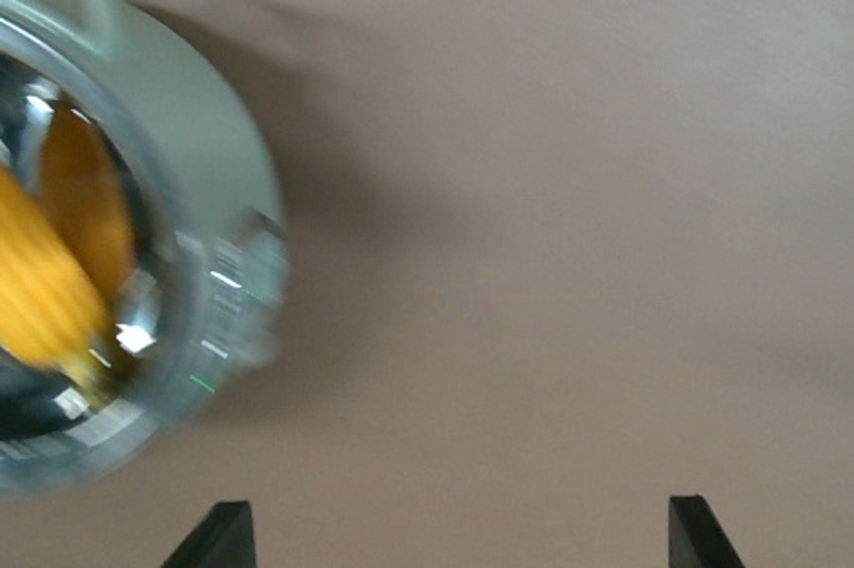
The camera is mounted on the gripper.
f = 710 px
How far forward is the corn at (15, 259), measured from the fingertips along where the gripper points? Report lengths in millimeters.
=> 149 millimeters.
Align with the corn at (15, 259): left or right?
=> Left.
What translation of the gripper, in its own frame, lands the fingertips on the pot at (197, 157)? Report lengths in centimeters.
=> 13.3 centimeters left, then 8.4 centimeters up, then 17.5 centimeters forward.
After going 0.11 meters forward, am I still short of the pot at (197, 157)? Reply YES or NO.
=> YES.
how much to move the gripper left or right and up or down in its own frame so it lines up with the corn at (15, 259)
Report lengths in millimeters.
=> 205 millimeters left, then 39 millimeters up.
